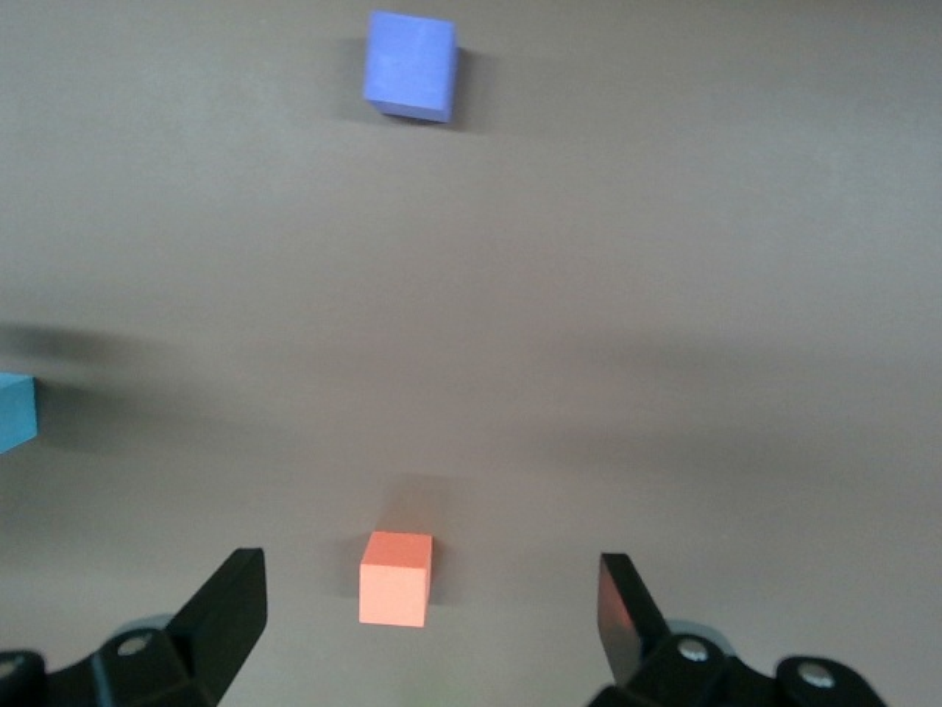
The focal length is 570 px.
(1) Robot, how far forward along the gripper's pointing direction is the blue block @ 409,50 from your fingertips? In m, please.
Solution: About 0.279 m, forward only.
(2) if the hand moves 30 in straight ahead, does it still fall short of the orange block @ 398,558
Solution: No
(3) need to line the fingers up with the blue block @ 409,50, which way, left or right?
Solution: Confirmed: left.
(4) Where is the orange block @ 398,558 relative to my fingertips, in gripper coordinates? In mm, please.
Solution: Go 57 mm to the left, 172 mm down and 351 mm forward.
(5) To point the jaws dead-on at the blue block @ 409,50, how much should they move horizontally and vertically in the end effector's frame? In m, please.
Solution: The alignment correction needed for the blue block @ 409,50 in the gripper's own frame is 0.034 m to the left and 0.251 m up.
